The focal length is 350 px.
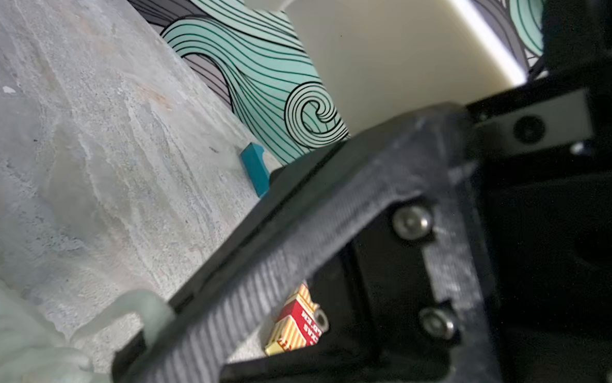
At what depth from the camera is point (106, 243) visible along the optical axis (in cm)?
23.3

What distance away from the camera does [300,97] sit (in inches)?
24.49

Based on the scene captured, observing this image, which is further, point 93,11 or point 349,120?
point 93,11

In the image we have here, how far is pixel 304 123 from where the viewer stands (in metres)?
0.64

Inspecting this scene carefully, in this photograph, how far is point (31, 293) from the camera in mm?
174

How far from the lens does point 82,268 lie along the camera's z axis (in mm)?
207

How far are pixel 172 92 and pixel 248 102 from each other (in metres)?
0.19

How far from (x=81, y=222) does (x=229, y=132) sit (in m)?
0.30

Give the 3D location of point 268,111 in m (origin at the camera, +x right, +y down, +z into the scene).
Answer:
(-0.072, -0.131, 0.631)

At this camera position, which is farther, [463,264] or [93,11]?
[93,11]

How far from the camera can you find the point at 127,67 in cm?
40.0

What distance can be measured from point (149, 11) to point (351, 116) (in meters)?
0.61

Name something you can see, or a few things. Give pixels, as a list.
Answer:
- lace [132,306]

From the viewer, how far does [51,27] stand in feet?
1.09

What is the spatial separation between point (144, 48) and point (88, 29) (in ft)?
0.28

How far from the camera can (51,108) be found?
268 mm

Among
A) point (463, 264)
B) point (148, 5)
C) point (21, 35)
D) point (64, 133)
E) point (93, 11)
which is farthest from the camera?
point (148, 5)

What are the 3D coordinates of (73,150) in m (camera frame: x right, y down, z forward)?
(-0.191, -0.032, 0.259)
